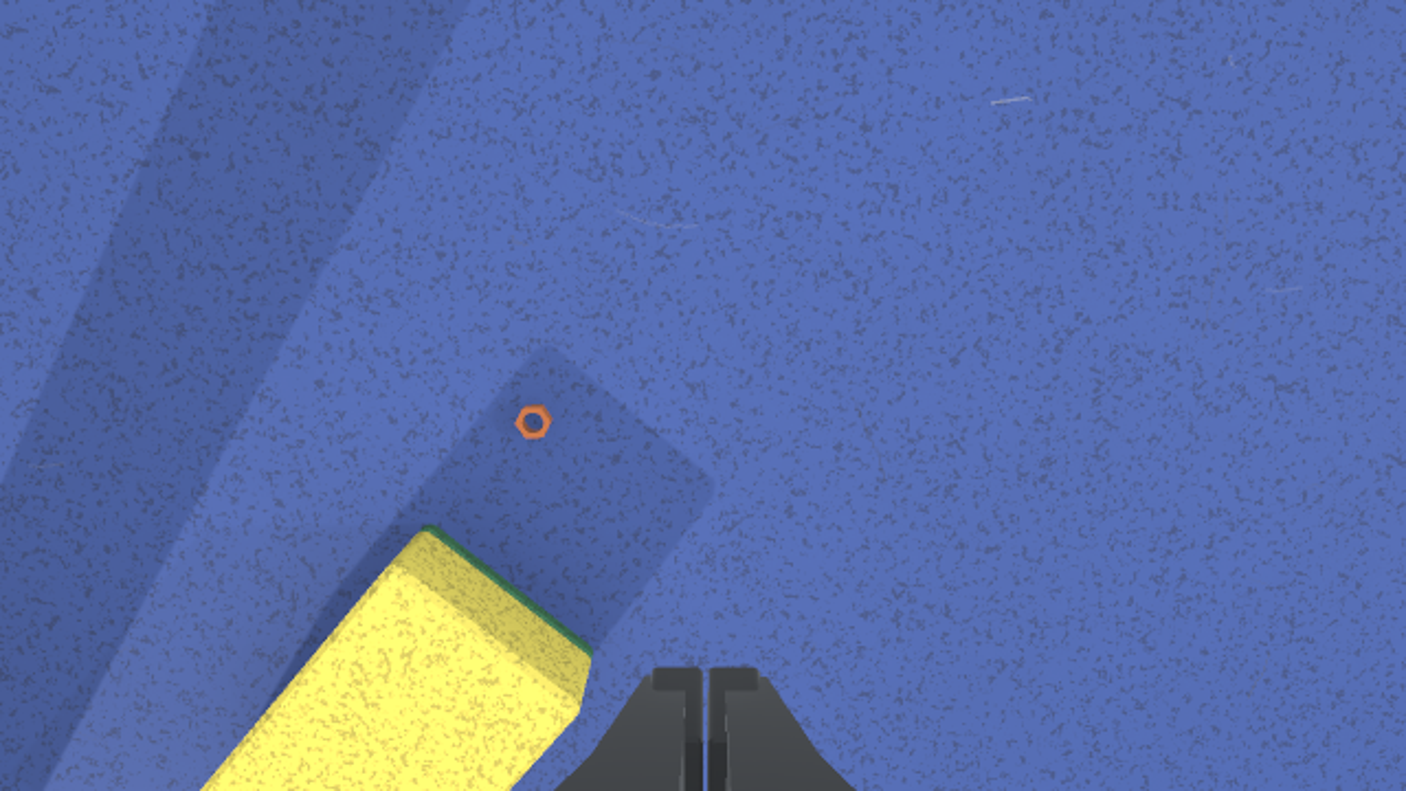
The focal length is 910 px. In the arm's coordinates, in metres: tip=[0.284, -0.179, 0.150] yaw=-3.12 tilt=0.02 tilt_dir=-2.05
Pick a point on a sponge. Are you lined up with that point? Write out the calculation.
Sponge: at (420, 686)
Where the gripper would land: (700, 425)
Gap right in the image ~ -0.080 m
Gap up in the image ~ -0.068 m
Image right, in the arm's axes = (cos(yaw), sin(yaw)) = (cos(-3.12), sin(-3.12)) = (-1.000, -0.022)
Image up, in the arm's axes = (-sin(yaw), cos(yaw)) = (0.022, -1.000)
Move = gap right * image right + gap up * image up = -0.080 * (-1.000, -0.022) + (-0.068) * (0.022, -1.000) = (0.079, 0.070) m
New position = tip + move = (0.284, -0.179) + (0.079, 0.070) = (0.363, -0.109) m
Length of the move = sqrt(0.079**2 + 0.070**2) = 0.106 m
Lined up (within 0.02 m)? 0.106 >= 0.02, so no
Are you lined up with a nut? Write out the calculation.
Nut: at (534, 431)
Where the gripper would land: (700, 425)
Gap right in the image ~ -0.052 m
Gap up in the image ~ -0.001 m
Image right, in the arm's axes = (cos(yaw), sin(yaw)) = (cos(-3.12), sin(-3.12)) = (-1.000, -0.022)
Image up, in the arm's axes = (-sin(yaw), cos(yaw)) = (0.022, -1.000)
Move = gap right * image right + gap up * image up = -0.052 * (-1.000, -0.022) + (-0.001) * (0.022, -1.000) = (0.052, 0.002) m
New position = tip + move = (0.284, -0.179) + (0.052, 0.002) = (0.336, -0.177) m
Length of the move = sqrt(0.052**2 + 0.002**2) = 0.052 m
Lined up (within 0.02 m)? 0.052 >= 0.02, so no
